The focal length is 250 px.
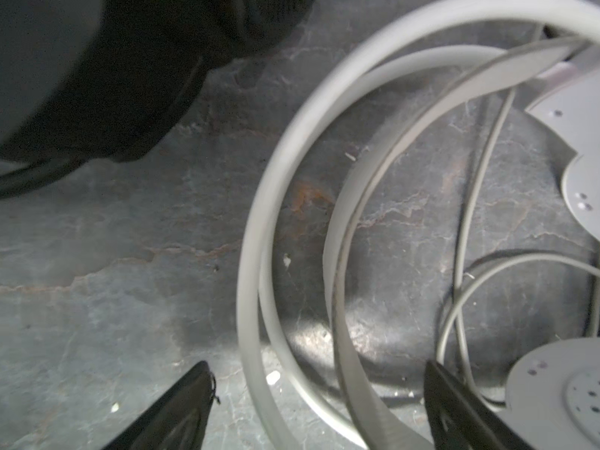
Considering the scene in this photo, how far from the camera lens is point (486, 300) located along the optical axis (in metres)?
0.134

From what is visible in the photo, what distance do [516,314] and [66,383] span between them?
0.225 m

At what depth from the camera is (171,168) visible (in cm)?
10.4

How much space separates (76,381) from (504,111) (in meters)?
0.227

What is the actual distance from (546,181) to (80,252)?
0.743 feet

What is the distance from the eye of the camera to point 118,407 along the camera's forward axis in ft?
0.368

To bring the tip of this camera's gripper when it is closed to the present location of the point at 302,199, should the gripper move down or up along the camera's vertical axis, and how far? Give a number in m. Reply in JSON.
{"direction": "up", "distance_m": 0.063}

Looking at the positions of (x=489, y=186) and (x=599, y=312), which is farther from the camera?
(x=599, y=312)

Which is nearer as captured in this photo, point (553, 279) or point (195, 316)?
point (195, 316)

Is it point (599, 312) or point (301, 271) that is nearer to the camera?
point (301, 271)

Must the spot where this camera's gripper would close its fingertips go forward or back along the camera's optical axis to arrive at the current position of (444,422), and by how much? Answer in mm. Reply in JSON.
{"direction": "back", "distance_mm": 25}

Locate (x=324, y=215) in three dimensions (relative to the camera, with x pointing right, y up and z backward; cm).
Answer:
(1.1, 0.4, -11.5)

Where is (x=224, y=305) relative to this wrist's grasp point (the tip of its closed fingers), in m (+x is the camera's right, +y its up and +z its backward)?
(-0.039, 0.019, -0.020)

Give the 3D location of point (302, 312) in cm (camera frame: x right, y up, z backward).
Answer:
(0.2, -3.9, -11.9)

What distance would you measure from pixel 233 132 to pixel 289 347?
0.308 feet

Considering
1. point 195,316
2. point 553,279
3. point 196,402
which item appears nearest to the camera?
point 196,402

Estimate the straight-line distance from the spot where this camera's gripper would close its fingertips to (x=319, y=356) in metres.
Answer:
0.031

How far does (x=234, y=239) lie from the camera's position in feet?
0.363

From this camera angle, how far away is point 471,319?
13.4 centimetres

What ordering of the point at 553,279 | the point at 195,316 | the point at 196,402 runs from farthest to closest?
1. the point at 553,279
2. the point at 195,316
3. the point at 196,402

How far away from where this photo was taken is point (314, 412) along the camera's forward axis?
0.122 meters

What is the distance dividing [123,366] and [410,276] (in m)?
0.135

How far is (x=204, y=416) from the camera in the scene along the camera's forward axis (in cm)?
9.5

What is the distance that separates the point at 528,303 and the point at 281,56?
183 millimetres

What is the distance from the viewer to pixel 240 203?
4.30 inches

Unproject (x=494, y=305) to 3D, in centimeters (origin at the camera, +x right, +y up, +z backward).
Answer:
(11.2, -4.3, -13.5)

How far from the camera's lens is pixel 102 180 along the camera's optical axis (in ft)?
0.332
